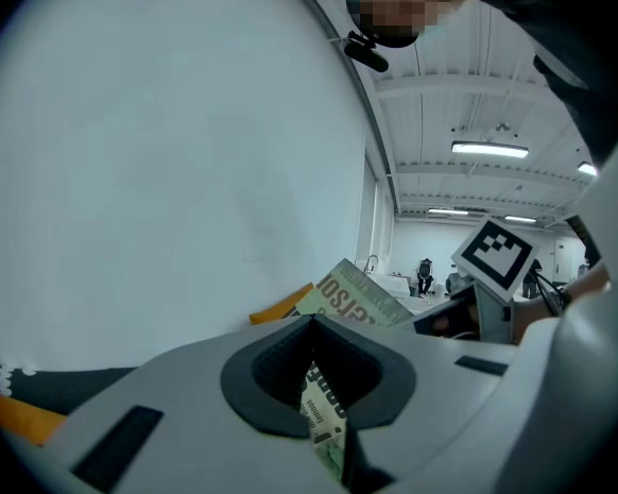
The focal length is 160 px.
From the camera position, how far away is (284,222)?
648 mm

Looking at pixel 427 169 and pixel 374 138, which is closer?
pixel 374 138

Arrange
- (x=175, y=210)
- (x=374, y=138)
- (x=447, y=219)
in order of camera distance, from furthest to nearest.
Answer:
1. (x=447, y=219)
2. (x=374, y=138)
3. (x=175, y=210)

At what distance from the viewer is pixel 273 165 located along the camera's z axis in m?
0.560

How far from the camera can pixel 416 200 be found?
13.213ft

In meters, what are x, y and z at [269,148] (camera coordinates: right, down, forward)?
(-0.151, -0.369, 0.528)

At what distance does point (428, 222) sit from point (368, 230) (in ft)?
11.547

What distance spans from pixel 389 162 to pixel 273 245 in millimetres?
2864

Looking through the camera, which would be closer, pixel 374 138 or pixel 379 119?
pixel 379 119

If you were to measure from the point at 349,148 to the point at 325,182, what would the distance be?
593 millimetres

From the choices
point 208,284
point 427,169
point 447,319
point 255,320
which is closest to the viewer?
point 447,319

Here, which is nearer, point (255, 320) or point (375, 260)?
point (255, 320)

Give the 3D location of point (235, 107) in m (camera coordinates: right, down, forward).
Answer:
(-0.239, -0.440, 0.379)

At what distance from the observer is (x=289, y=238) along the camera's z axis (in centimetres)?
68.6

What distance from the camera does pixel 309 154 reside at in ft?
2.432

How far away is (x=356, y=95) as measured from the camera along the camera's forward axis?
129.5cm

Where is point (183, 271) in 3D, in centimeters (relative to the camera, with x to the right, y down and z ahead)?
(-31.9, 6.6, 34.6)

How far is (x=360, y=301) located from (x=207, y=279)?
0.410 meters

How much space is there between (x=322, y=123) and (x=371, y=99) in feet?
3.820

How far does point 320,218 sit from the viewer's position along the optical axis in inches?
35.16

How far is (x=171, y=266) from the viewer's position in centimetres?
32.1

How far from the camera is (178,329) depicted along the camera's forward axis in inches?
13.15

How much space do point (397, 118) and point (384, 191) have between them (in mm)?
1647
